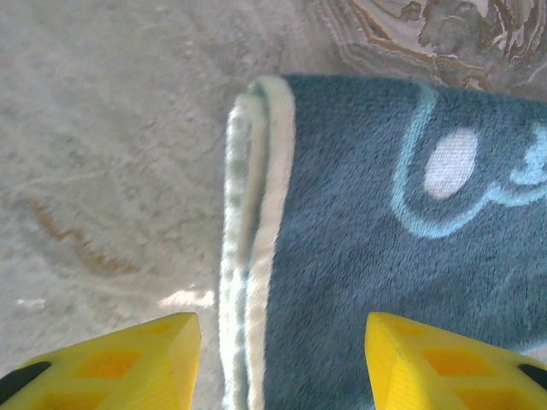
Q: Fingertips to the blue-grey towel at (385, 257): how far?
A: 5.1 centimetres.
